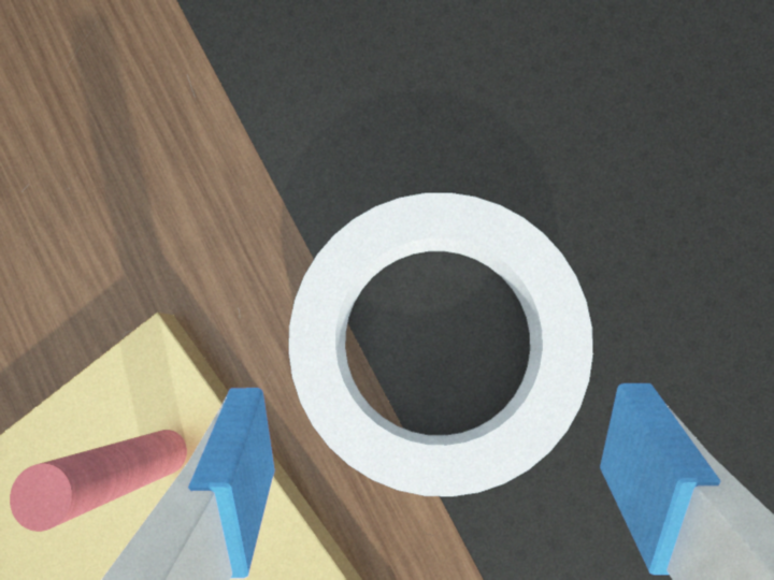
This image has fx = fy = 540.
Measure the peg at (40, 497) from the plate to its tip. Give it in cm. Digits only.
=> 7
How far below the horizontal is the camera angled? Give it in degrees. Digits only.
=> 82
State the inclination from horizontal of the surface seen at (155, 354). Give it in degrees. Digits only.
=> 0
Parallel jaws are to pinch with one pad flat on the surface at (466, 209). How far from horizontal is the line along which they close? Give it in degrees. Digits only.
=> 90
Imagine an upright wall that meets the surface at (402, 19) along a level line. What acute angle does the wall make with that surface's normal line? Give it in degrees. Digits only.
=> 0
